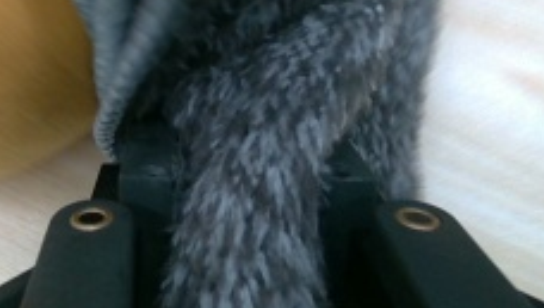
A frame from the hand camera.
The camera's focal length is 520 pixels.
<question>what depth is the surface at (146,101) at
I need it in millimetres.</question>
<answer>91 millimetres</answer>
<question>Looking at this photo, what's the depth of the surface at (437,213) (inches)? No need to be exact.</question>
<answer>3 inches</answer>
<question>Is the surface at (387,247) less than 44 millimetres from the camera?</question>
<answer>No</answer>
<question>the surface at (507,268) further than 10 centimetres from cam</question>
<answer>Yes</answer>
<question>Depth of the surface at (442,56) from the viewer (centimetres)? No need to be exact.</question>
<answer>14 centimetres</answer>
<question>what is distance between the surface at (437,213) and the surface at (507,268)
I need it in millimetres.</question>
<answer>61 millimetres</answer>
